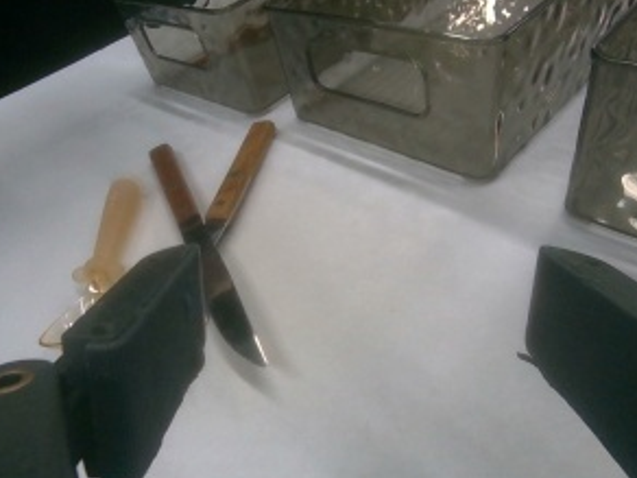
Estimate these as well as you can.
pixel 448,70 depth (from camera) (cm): 21
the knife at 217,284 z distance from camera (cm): 22
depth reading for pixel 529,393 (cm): 17
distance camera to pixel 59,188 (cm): 33
